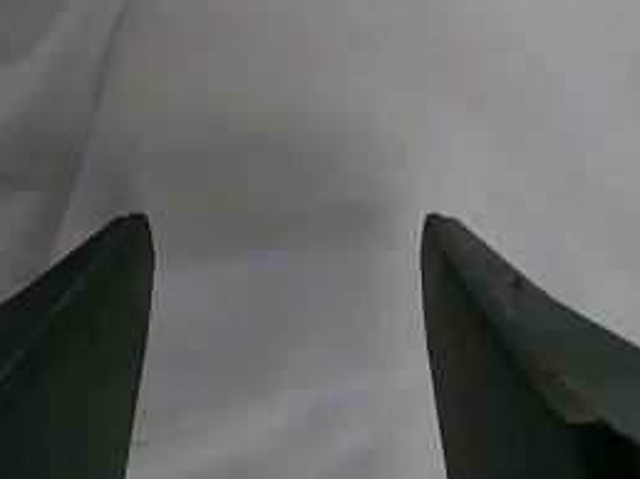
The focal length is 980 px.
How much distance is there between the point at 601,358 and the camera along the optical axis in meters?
0.093

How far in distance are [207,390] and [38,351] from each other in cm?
9.8

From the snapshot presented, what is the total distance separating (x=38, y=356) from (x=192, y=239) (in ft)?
0.307

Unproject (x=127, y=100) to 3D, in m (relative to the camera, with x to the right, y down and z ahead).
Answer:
(-0.035, -0.026, 0.176)

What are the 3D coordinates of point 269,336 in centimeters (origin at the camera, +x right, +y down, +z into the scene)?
(-1.0, 1.8, 19.0)

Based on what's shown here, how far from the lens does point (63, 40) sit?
16.7 cm

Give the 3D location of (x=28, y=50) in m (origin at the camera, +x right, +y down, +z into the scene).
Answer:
(-0.051, -0.033, 0.166)

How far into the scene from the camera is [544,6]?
189 millimetres

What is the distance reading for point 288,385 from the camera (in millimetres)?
192

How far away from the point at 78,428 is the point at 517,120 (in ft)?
0.382

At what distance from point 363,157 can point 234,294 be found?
0.118 feet

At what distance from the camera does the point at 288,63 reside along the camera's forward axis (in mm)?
183

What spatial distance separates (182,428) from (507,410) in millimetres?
106

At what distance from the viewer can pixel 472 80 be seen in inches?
7.45

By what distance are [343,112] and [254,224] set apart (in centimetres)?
2.7

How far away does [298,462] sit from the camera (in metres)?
0.195

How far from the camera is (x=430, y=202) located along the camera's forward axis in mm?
192

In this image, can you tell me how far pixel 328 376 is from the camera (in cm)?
19.4
